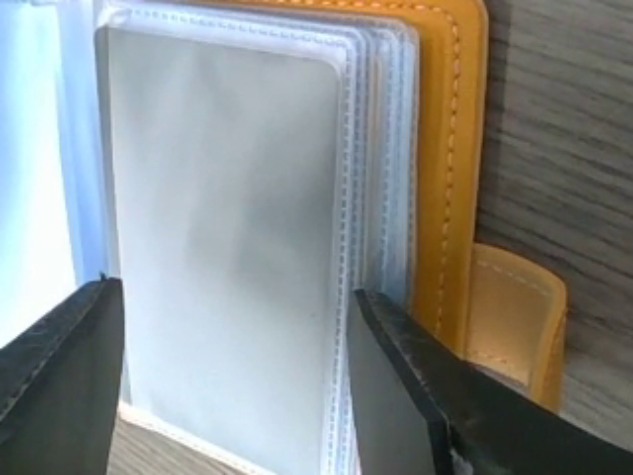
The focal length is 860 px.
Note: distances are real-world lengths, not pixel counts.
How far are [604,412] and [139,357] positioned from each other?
94mm

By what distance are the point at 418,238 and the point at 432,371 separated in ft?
0.14

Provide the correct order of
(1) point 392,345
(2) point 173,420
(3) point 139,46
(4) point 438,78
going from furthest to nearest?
1. (2) point 173,420
2. (3) point 139,46
3. (4) point 438,78
4. (1) point 392,345

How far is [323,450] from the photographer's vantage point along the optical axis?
0.16 metres

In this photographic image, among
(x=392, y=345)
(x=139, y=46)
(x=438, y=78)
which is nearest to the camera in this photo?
(x=392, y=345)

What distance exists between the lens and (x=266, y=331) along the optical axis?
0.16 meters

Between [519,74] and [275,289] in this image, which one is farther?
[275,289]

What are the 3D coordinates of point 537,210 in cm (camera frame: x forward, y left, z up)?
(13.7, -3.4, 0.4)

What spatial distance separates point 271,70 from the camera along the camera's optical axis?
0.14m

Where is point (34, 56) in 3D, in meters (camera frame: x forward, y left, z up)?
(0.177, 0.060, 0.039)

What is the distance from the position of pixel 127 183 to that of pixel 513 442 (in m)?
0.11

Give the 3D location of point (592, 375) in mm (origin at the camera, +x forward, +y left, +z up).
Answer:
(140, -43, -22)

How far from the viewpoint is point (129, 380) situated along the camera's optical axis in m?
0.19

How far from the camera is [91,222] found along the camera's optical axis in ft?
0.60

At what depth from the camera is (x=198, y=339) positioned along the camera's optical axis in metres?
0.17

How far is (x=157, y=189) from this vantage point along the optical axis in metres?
0.17

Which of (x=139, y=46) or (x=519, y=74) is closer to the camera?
(x=519, y=74)

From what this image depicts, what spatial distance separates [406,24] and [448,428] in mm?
72

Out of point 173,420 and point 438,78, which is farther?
point 173,420

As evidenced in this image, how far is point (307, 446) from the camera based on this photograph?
16.6 cm

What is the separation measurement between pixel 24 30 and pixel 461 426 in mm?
133

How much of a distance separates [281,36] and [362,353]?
5.3 cm

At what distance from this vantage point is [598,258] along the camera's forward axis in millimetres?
134
